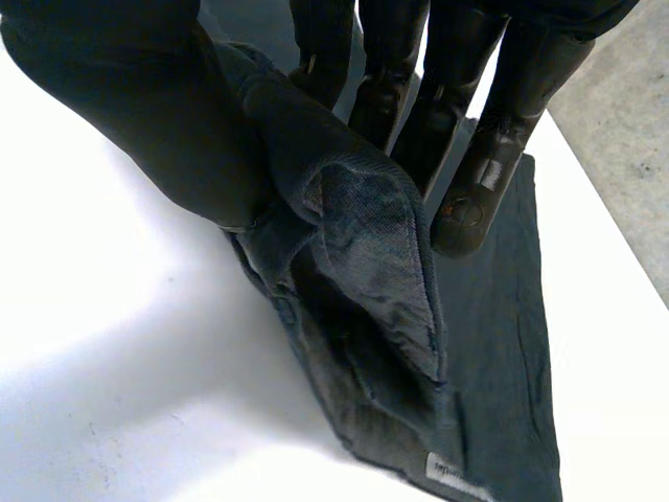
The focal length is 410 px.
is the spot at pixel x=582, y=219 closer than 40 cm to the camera Nope
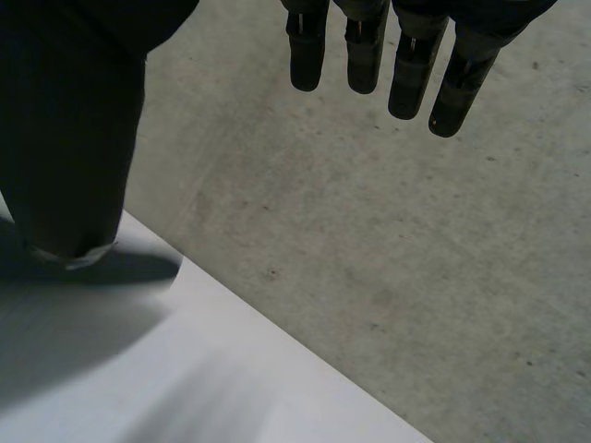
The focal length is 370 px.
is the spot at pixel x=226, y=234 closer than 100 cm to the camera Yep
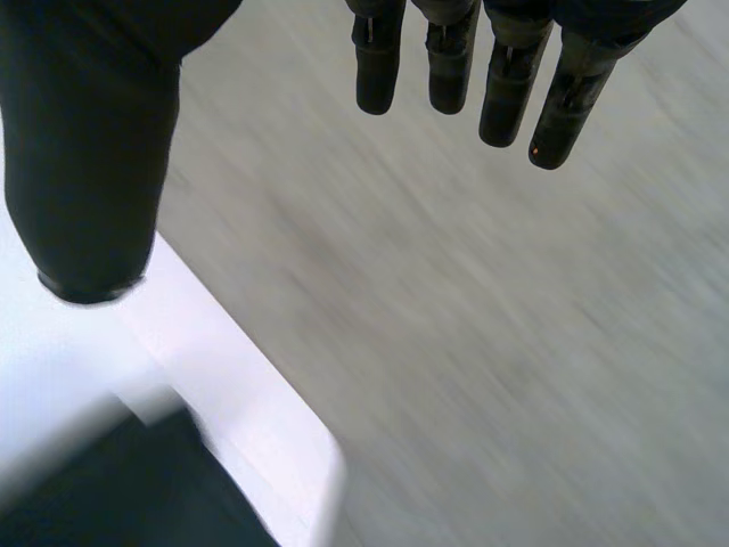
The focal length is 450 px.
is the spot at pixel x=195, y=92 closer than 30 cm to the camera Nope
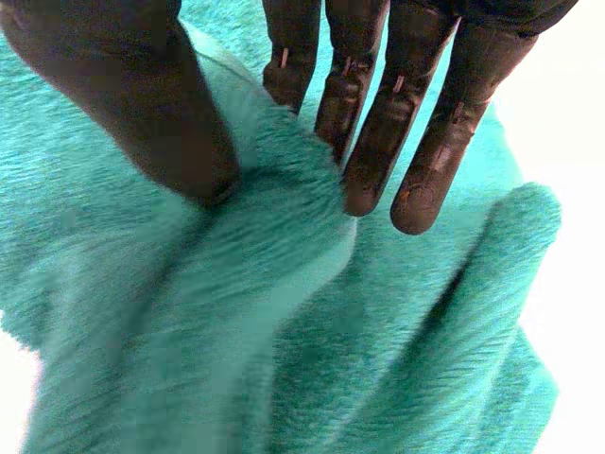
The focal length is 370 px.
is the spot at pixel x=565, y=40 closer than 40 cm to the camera Nope
